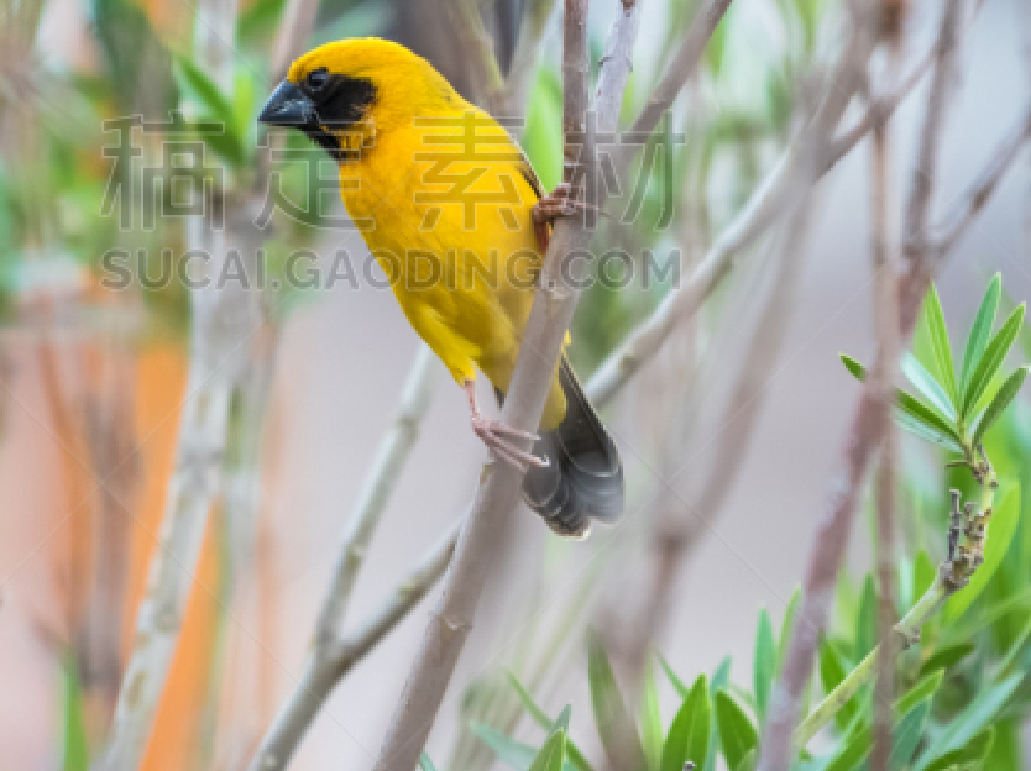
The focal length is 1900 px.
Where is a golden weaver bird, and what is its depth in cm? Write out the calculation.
Location: (453, 250)
Opposite edges: (344, 43), (606, 522)
Span in the image = √((606 - 344)² + (522 - 43)²) = 546 px
Real span ≈ 13.0 cm
Depth = focal length · real span / span in the image = 1900 · 13.0 / 546 = 45.2 cm
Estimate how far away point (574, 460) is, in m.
0.462
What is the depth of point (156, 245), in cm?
49.4
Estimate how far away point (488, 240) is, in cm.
43.8
